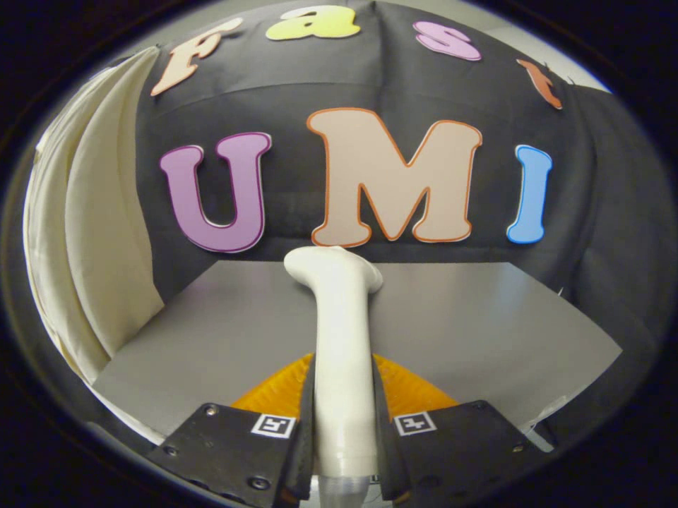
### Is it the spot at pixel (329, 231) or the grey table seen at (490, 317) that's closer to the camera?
Should be the grey table seen at (490, 317).

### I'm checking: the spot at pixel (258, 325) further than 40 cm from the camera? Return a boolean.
False

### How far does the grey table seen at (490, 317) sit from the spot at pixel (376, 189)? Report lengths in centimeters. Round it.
Best guess: 33 cm.

